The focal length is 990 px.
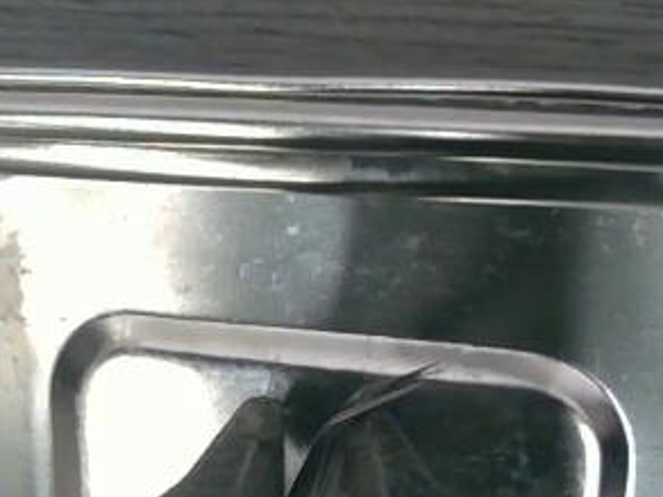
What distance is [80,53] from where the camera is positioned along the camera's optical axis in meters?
0.164

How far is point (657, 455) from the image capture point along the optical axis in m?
0.143

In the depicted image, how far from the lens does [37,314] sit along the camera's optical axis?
0.162 metres

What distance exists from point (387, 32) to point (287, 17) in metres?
0.016

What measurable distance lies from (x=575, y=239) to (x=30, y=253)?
0.086m

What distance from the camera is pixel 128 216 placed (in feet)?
0.511

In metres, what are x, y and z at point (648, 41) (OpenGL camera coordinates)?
(0.045, 0.029, -0.141)

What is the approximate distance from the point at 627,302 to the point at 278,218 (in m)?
0.053

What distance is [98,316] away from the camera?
159mm

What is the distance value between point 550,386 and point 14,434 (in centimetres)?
9.0

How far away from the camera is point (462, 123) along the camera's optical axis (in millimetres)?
83

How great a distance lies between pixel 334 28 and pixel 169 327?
53 millimetres

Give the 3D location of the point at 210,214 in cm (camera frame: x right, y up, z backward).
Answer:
(-1.9, 0.5, -15.3)

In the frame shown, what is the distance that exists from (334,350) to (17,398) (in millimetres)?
56

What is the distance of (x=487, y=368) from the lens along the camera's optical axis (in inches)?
5.75

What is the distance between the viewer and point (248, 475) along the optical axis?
0.359 ft

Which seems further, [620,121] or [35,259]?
[35,259]

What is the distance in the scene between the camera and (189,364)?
15.7 cm

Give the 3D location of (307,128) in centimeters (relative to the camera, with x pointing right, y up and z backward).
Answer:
(-0.2, 1.0, -8.6)
